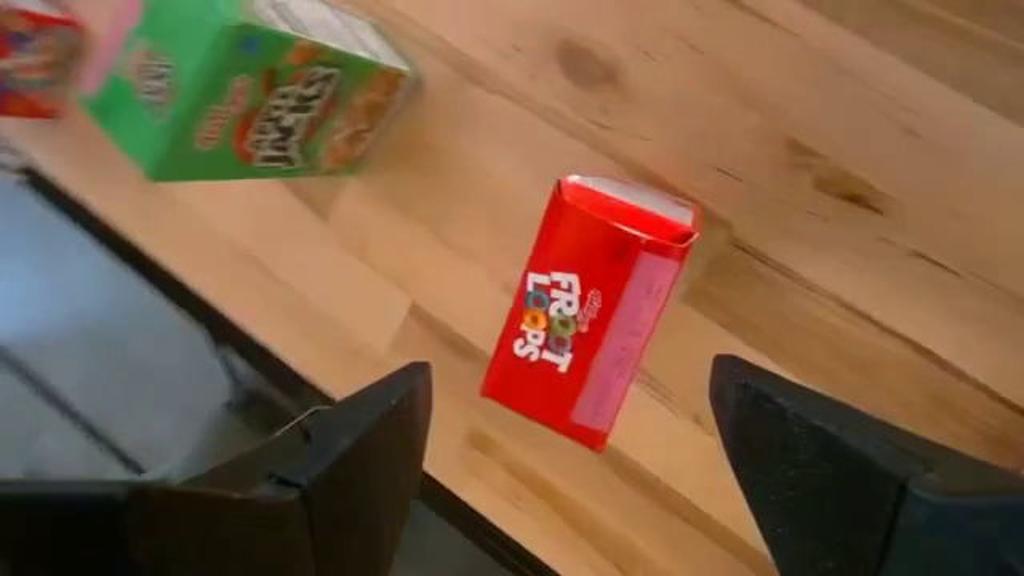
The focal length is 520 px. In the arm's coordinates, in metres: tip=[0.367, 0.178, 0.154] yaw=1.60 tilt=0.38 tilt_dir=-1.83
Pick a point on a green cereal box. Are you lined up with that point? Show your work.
Green cereal box: pixel (244, 88)
Spot straight below the gripper: (658, 248)
Offset right in the image ≈ -0.140 m
Offset up in the image ≈ 0.068 m
Image right, in the arm's axes = (cos(yaw), sin(yaw)) = (cos(1.60), sin(1.60)) = (-0.029, 1.000)
Image up, in the arm's axes = (-sin(yaw), cos(yaw)) = (-1.000, -0.029)
Move = offset right × image right + offset up × image up = -0.140 × (-0.029, 1.000) + 0.068 × (-1.000, -0.029) = (-0.064, -0.142) m
Goal = tip + move = (0.367, 0.178) + (-0.064, -0.142) = (0.303, 0.036) m
Distance to move = √((-0.064)² + (-0.142)²) = 0.156 m
Lined up (within 0.02 m)? 0.156 ≥ 0.02, so no
